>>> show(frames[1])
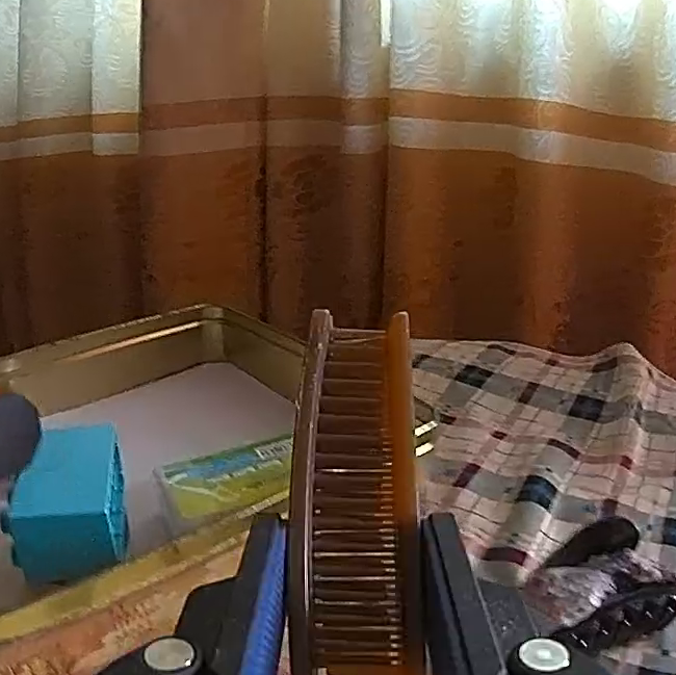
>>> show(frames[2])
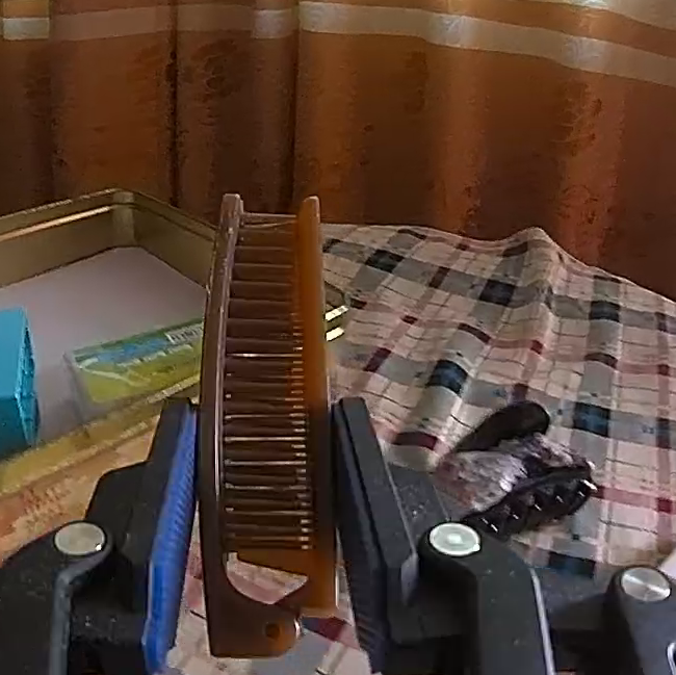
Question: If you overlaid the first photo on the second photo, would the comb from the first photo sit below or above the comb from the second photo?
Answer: below

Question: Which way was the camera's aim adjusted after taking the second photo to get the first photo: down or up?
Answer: up

